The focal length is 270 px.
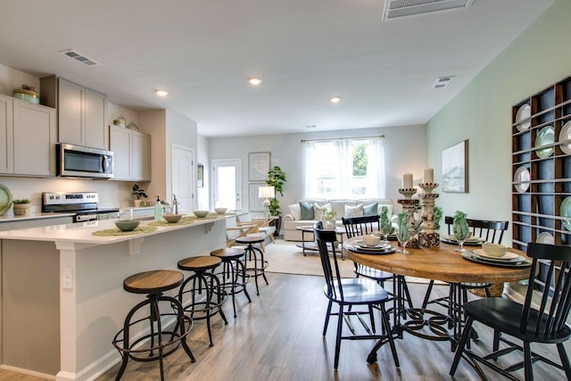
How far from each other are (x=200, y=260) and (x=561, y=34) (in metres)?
3.53

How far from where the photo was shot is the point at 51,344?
5.82 ft

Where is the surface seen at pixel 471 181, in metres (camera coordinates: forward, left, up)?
(3.88, -2.68, 0.13)

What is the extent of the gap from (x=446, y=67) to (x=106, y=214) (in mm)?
5077

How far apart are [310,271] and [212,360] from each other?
2296 millimetres

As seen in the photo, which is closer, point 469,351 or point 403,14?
point 469,351

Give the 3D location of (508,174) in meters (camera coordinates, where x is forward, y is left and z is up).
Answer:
(2.96, -2.45, 0.18)

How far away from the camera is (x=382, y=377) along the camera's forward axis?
5.76ft

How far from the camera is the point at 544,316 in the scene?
62.9 inches

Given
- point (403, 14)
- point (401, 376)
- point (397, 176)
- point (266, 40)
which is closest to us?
point (401, 376)

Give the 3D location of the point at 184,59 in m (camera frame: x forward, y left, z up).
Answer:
(3.12, 1.17, 1.52)

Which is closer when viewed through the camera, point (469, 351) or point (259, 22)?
point (469, 351)

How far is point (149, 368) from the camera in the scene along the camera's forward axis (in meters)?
1.88

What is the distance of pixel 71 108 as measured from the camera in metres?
3.71

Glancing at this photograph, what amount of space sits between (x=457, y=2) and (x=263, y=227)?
4793 millimetres

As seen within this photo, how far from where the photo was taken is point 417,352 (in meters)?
2.04

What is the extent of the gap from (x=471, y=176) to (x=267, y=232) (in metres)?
3.78

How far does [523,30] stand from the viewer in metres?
2.60

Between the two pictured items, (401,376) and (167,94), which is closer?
(401,376)

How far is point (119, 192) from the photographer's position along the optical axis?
487 centimetres

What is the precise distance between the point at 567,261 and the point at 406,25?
2.24 meters

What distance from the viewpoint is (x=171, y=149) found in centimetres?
524

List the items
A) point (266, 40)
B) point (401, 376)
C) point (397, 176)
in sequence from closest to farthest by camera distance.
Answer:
point (401, 376), point (266, 40), point (397, 176)
